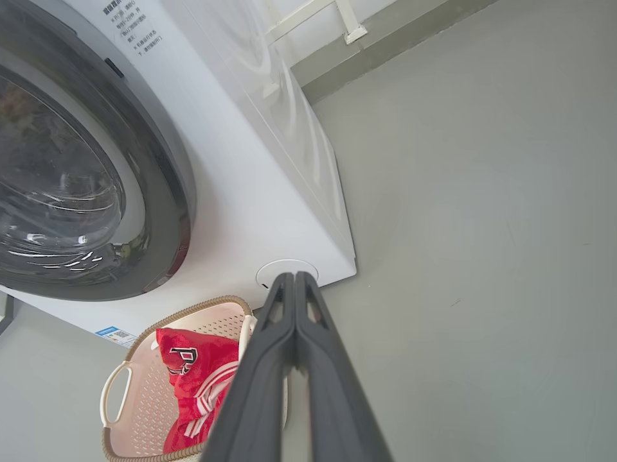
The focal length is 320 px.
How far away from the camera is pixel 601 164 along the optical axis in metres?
0.452

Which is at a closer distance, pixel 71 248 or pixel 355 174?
pixel 71 248

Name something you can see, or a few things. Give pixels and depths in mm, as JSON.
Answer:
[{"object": "grey skirting", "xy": [387, 39], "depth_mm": 859}]

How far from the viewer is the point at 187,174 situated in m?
0.337

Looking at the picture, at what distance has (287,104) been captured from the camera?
50.0 centimetres

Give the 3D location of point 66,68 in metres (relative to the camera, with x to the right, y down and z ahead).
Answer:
(-0.194, -0.131, 0.232)

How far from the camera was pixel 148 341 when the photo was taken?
21.26 inches

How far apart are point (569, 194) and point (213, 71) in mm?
487

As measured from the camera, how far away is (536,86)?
0.602 m

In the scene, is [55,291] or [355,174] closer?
[55,291]

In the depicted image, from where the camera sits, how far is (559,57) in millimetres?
618

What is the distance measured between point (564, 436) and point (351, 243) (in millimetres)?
343

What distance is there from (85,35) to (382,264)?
474 mm

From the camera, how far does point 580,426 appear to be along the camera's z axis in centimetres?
30.3

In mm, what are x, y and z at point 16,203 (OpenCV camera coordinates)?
(-410, -38, 403)

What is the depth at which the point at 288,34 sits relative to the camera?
3.030 ft

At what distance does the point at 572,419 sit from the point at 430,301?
18.7cm

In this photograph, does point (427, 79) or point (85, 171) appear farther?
point (427, 79)
